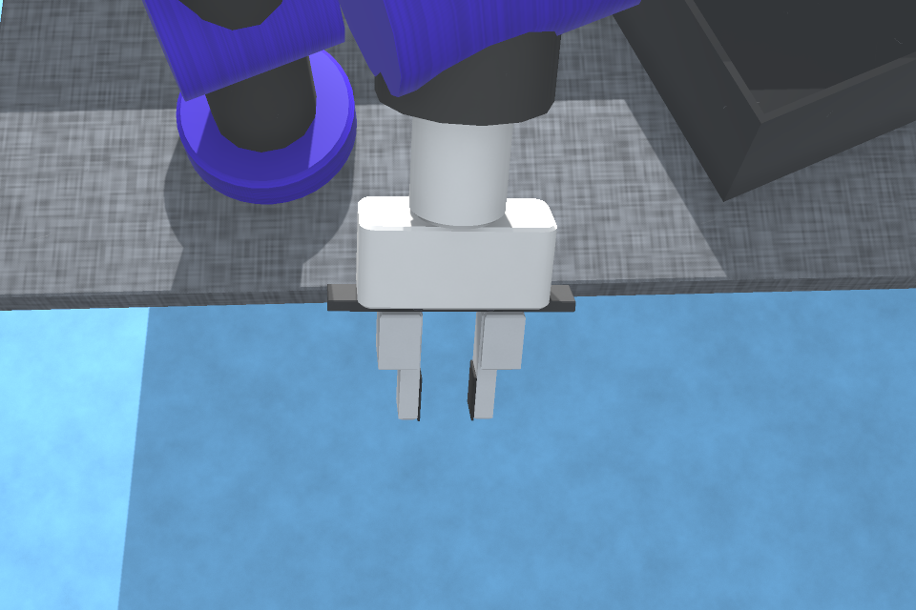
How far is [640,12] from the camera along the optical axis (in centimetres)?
93.6

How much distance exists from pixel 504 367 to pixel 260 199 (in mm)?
385

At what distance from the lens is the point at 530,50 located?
1.620ft

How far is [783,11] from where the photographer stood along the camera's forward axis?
99.1 centimetres

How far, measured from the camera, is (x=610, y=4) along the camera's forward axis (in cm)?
49.9

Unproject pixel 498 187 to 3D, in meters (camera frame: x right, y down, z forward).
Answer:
(0.018, -0.052, 0.540)

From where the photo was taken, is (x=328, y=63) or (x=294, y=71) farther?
(x=328, y=63)

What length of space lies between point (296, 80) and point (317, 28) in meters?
0.08

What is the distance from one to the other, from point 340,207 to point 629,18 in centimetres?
27.4

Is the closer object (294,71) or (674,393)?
(294,71)

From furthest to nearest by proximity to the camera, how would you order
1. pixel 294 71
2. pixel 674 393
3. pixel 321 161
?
pixel 674 393 > pixel 321 161 > pixel 294 71

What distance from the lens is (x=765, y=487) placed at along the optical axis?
1.53 meters

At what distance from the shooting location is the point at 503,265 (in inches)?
21.88

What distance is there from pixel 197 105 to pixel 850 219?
1.653 ft

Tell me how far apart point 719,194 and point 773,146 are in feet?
0.24

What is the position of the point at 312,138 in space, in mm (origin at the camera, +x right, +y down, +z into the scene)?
(-109, -124, 909)

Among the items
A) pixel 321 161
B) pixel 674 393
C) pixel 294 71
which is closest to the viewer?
pixel 294 71

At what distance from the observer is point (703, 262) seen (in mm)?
913

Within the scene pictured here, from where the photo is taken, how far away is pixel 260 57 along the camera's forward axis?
0.77 m

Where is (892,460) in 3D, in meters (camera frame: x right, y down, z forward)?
(0.551, 0.198, 1.543)

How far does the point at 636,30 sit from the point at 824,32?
158mm

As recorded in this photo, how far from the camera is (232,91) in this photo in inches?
32.59

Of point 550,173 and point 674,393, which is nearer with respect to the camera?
point 550,173
